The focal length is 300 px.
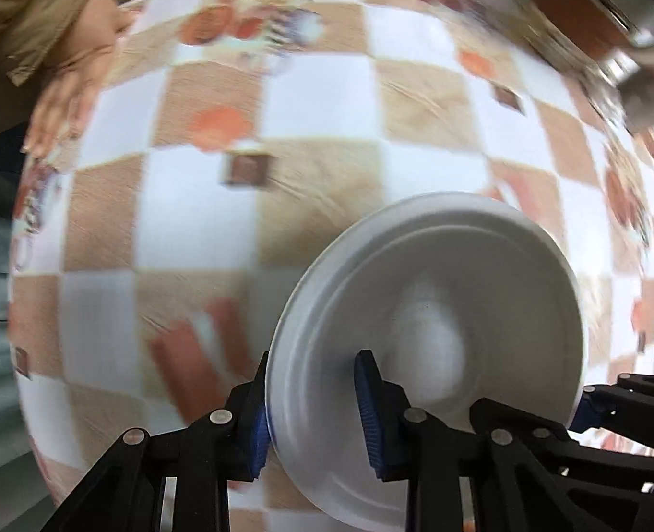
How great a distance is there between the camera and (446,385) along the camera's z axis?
131mm

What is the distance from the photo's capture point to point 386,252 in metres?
0.107

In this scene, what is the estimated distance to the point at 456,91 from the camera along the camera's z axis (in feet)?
0.497

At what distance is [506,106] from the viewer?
15.4cm

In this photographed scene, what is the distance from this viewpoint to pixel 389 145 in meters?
0.144

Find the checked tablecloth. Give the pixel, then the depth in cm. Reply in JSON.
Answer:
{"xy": [208, 228], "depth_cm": 13.4}

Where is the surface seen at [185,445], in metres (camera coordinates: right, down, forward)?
(-0.037, 0.046, 0.060)

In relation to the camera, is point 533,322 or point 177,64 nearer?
point 533,322

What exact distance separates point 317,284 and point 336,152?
7.8cm

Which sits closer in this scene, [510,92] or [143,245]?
[143,245]

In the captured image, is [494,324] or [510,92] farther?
[510,92]

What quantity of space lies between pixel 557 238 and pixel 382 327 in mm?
132

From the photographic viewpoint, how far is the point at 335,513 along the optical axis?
0.082 meters

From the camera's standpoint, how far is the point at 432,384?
13.1 cm

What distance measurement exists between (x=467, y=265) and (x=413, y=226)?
39mm

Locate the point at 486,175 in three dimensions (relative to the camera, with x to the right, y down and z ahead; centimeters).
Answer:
(9.2, -5.3, 14.7)

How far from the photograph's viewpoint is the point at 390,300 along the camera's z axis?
0.132m

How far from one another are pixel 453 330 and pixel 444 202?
0.229ft
